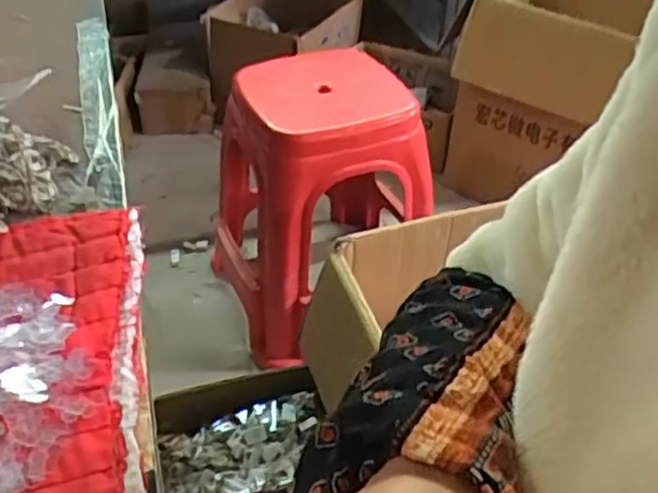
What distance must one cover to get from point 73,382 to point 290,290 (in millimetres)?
884

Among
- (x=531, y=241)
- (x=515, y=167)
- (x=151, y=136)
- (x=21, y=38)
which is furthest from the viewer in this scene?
(x=151, y=136)

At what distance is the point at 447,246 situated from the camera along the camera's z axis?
2.997 feet

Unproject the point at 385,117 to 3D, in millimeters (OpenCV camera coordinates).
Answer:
(95, -215, 1177)

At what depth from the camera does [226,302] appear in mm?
1525

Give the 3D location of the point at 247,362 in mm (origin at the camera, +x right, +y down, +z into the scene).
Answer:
(-160, 229, 1392)

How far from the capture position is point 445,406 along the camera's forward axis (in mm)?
257

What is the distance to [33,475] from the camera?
0.38m

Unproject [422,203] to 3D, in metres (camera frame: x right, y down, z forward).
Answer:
(0.167, -0.076, 1.254)

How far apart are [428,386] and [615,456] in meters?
0.07

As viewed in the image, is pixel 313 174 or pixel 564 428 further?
pixel 313 174

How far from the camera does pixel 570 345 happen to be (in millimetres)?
254

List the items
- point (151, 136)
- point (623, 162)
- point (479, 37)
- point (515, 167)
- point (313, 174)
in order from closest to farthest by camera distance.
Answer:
1. point (623, 162)
2. point (313, 174)
3. point (479, 37)
4. point (515, 167)
5. point (151, 136)

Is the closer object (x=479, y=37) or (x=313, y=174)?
(x=313, y=174)

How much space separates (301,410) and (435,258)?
273mm

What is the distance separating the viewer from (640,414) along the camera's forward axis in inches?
8.94

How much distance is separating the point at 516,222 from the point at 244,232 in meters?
1.31

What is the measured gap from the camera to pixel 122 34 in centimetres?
226.3

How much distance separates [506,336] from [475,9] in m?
1.28

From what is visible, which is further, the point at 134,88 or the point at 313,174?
the point at 134,88

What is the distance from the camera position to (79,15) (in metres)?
0.84

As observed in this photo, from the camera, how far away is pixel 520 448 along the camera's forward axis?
0.833 feet

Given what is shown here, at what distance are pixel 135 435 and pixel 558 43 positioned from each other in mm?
1383
